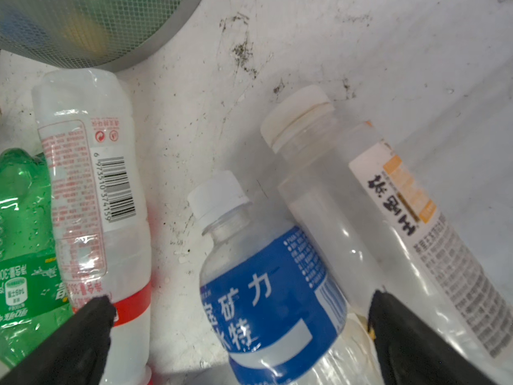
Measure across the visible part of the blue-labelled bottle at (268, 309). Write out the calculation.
Actual size ~ 5.7 cm
Endpoints: (219, 340), (327, 273)
Size in pixels = sqrt((327 - 219)**2 + (340 - 273)**2) = 127 px
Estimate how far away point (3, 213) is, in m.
0.18
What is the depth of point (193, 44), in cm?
20.9
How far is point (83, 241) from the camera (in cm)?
16.0
